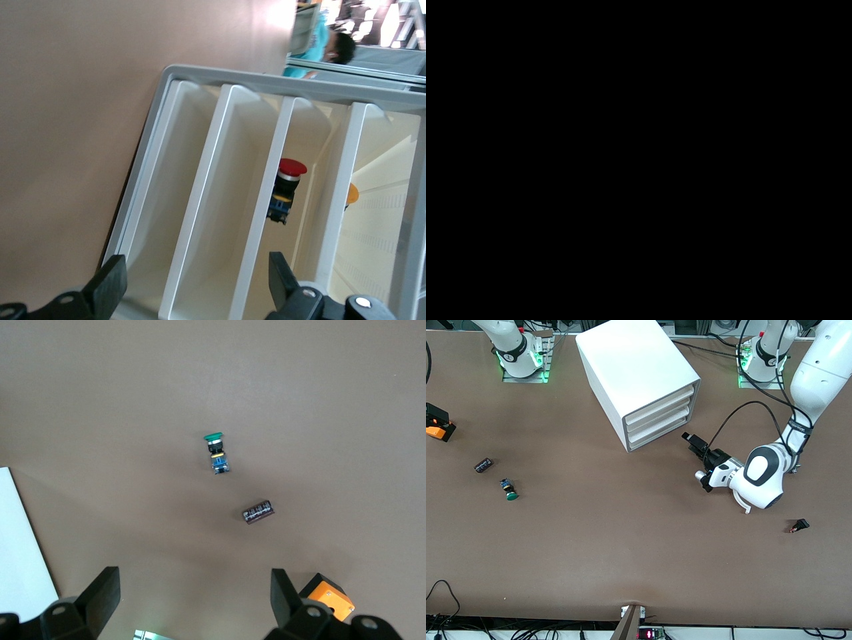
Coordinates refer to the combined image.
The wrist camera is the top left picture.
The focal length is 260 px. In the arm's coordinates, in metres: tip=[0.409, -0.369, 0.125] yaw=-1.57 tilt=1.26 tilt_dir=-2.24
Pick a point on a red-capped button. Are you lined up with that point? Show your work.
Red-capped button: pixel (287, 191)
Going straight down, the gripper lands at: (49, 202)
Gap right in the picture ≈ 0.160 m
Gap up in the picture ≈ -0.081 m (measured parallel to the ground, though from here the point appears above the landing spot)
Picture right, in the arm's axes = (cos(yaw), sin(yaw)) = (cos(-1.57), sin(-1.57)) = (0.001, -1.000)
Picture up, in the arm's axes = (-sin(yaw), cos(yaw)) = (1.000, 0.001)
Move = gap right × picture right + gap up × picture up = 0.160 × (0.001, -1.000) + (-0.081) × (1.000, 0.001) = (-0.081, -0.160) m
New position = tip + move = (0.409, -0.369) + (-0.081, -0.160) = (0.328, -0.529) m
Distance to move = √((-0.081)² + (-0.160)²) = 0.179 m
Lined up (within 0.02 m)? 0.179 ≥ 0.02, so no
